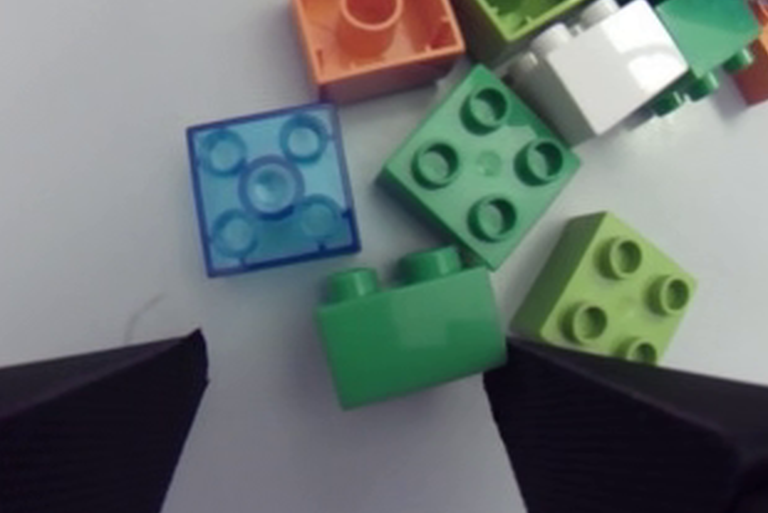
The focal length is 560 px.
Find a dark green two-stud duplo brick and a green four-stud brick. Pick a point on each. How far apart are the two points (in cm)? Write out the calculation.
Dark green two-stud duplo brick: at (412, 323), depth ≈ 9.8 cm
Green four-stud brick: at (479, 164), depth ≈ 11.2 cm
Difference in the image plane ≈ 3.3 cm
Depth difference = 11.2 − 9.8 = 1.4 cm
Straight-line distance = √(difference in the image plane² + depth difference²) = √(3.3² + 1.4²) = 3.6 cm
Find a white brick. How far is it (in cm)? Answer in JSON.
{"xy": [615, 65], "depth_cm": 10.3}
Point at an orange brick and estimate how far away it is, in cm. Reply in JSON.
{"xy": [372, 8], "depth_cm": 11.9}
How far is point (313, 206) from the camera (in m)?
0.11
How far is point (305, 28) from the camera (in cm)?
10.8
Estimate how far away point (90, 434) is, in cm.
6.5
